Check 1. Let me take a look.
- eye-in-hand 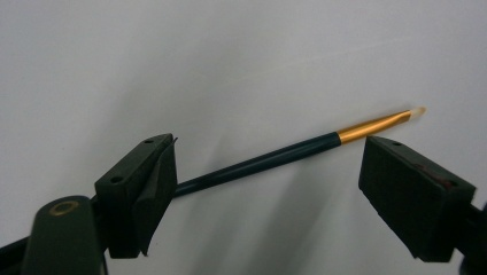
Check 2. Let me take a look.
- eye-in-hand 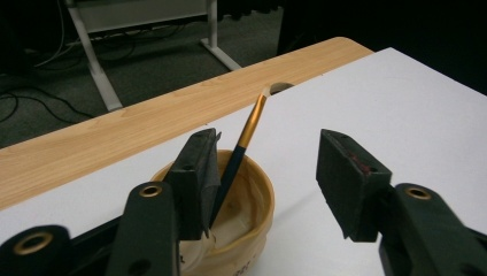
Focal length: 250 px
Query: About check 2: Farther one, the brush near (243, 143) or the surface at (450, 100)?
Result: the surface at (450, 100)
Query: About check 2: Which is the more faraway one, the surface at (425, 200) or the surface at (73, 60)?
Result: the surface at (73, 60)
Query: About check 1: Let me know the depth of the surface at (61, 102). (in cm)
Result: about 13.0 centimetres
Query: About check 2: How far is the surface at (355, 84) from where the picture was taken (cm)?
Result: about 37.1 centimetres
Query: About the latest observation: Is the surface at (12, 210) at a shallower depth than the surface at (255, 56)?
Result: yes
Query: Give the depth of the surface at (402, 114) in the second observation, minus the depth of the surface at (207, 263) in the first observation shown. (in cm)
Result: 21.0 centimetres
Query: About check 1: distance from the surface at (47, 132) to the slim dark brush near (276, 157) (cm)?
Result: about 12.0 centimetres
